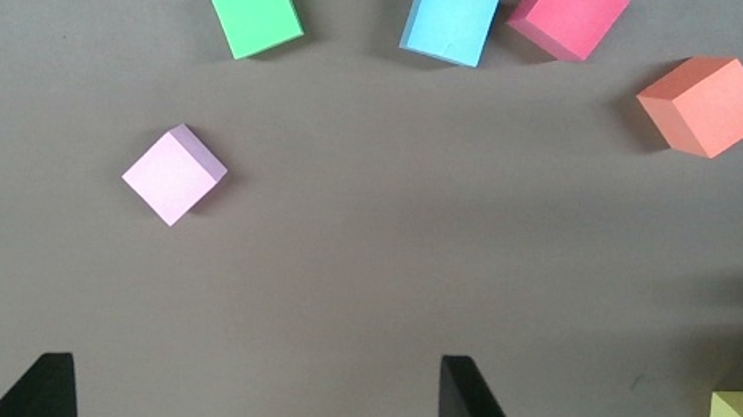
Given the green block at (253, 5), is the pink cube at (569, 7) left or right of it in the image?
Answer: right
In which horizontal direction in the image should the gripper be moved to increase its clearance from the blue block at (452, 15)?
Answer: left
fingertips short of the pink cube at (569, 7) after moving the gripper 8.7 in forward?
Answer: yes
